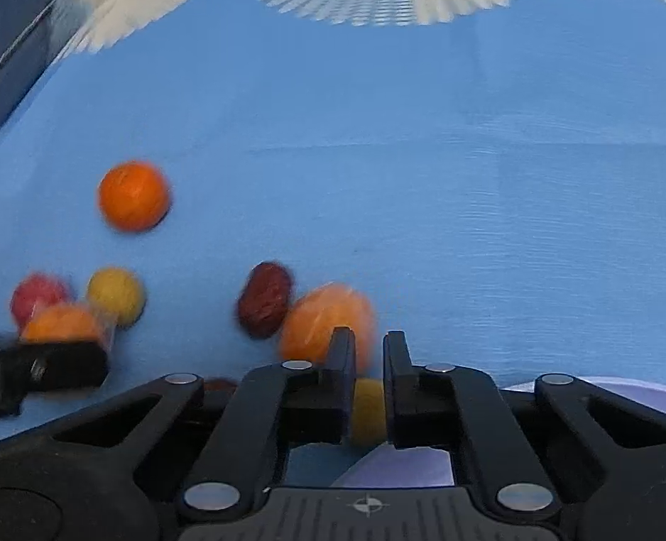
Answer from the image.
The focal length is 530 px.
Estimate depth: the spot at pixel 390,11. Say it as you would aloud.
three hundred twenty-six millimetres

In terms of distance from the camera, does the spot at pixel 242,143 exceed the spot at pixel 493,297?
yes

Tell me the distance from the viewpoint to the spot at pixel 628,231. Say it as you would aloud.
two hundred twelve millimetres

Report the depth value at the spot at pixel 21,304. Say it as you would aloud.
two hundred sixteen millimetres

